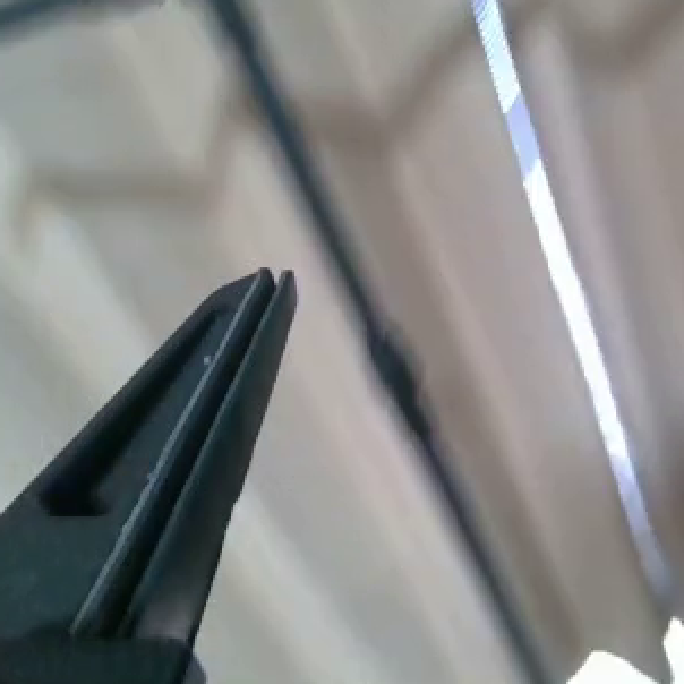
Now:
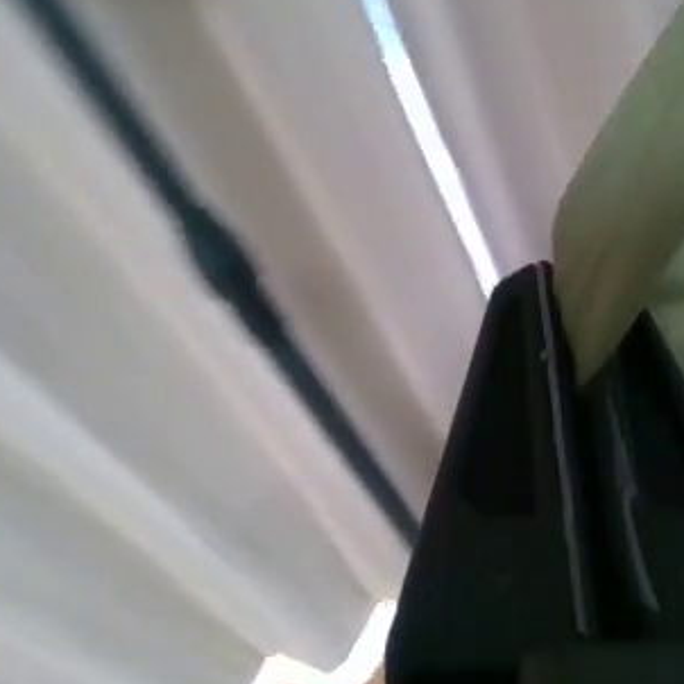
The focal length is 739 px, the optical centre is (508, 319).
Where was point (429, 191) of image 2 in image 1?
[560, 319]
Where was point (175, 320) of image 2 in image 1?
[332, 407]
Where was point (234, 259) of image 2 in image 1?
[404, 366]
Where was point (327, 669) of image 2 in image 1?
out of view
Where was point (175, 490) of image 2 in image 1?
[307, 556]
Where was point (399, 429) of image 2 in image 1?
[507, 528]
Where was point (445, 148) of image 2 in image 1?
[578, 285]
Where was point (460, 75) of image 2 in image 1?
[598, 228]
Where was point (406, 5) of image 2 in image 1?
[559, 171]
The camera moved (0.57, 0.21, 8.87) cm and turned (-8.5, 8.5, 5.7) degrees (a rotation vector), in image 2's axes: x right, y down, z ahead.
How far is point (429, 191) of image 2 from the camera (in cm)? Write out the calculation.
In image 1: (560, 319)
Lens distortion: small
Without the rotation = (560, 319) rotated by (8.5, -8.5, -5.7) degrees = (444, 209)
Parallax in y = 209 - 191 = 18 px
Pixels from centre = 209 - 319 = -110 px
Depth = (focal length * move down - pixels from centre * move ahead) / parallax = (739 * 0.21 - (-110) * 8.87) / 18 = (155.19 - (-975.7)) / 18 = 1130.89 / 18 = 62.8 cm
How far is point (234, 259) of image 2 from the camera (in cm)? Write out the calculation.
In image 1: (404, 366)
Lens distortion: small
Without the rotation = (404, 366) rotated by (8.5, -8.5, -5.7) degrees = (289, 272)
Parallax in x = 289 - 234 = 55 px
Pixels from centre = 289 - 508 = -219 px
Depth = (focal length * move right - pixels from centre * move ahead) / parallax = (739 * 0.57 - (-219) * 8.87) / 55 = (421.23 - (-1942.53)) / 55 = 2363.76 / 55 = 43.0 cm
